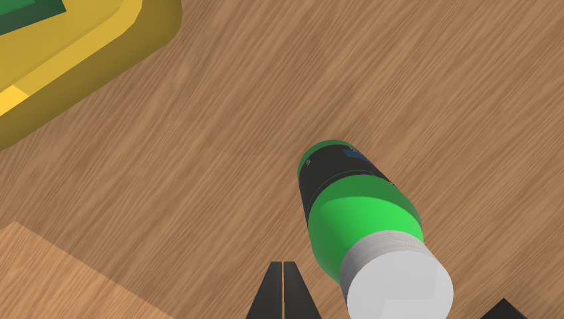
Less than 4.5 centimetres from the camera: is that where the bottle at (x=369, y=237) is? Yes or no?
No
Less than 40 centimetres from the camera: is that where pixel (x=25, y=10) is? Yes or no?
Yes
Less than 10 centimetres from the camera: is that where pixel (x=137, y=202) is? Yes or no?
No
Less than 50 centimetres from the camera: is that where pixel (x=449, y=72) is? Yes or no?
Yes
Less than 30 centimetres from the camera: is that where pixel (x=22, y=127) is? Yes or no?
Yes
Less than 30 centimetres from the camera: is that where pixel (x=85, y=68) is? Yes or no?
Yes
